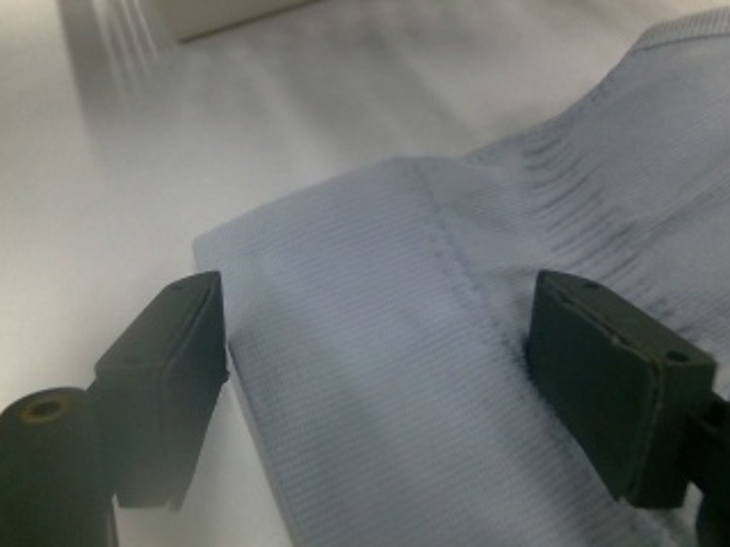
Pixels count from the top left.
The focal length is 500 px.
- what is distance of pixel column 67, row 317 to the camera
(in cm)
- Approx. 12.6 cm.
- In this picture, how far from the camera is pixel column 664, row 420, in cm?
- Approx. 6.5 cm.
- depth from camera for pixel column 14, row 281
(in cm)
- Approx. 13.3 cm.
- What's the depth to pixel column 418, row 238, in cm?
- Approx. 10.7 cm.
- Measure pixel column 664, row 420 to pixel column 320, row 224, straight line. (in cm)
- Approx. 7.5 cm.
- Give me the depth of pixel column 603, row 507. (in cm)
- Approx. 7.9 cm.
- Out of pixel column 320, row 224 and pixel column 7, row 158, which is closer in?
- Pixel column 320, row 224.
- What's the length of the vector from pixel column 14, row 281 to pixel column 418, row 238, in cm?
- Approx. 11.3 cm.
